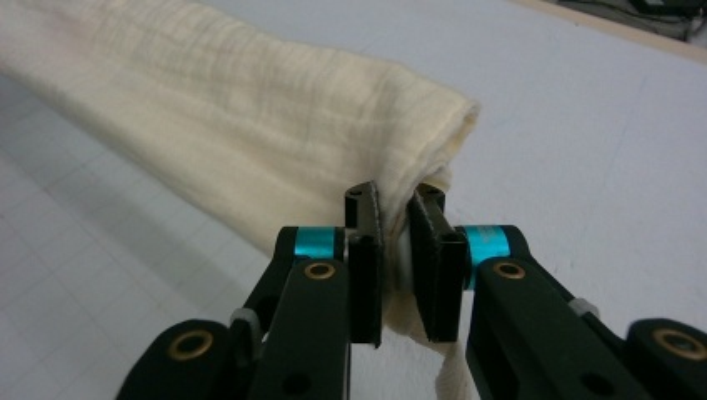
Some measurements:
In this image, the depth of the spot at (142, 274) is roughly 18.5 centimetres.
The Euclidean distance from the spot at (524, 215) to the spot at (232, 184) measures 16.3 centimetres.
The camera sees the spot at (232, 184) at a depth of 13.5 centimetres.
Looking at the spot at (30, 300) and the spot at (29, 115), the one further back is the spot at (29, 115).
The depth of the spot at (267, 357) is 5.0 centimetres.
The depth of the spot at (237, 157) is 13.5 centimetres.
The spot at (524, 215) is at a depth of 21.0 centimetres.
